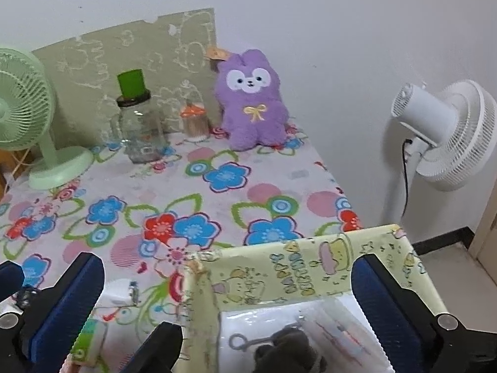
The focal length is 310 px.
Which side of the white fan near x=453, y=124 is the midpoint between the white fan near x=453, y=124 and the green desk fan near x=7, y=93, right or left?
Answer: Left.
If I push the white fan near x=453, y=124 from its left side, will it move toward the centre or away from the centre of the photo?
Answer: Away from the centre.
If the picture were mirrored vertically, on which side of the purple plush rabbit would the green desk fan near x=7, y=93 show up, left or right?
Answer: Left.
